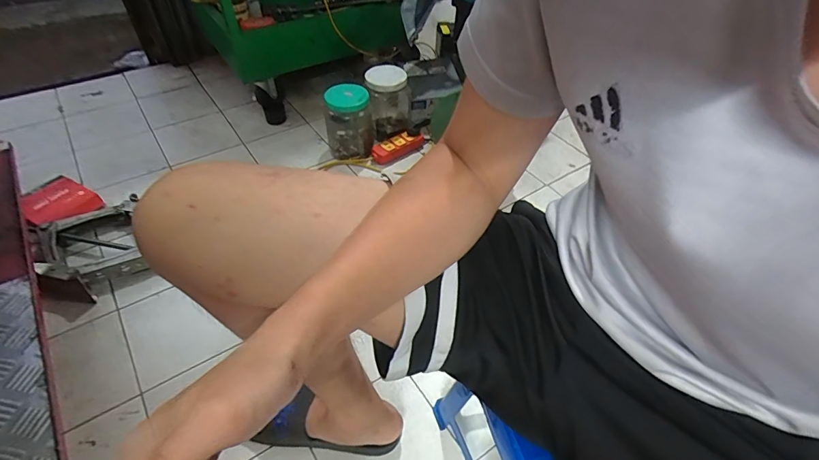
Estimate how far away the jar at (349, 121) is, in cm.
114.5
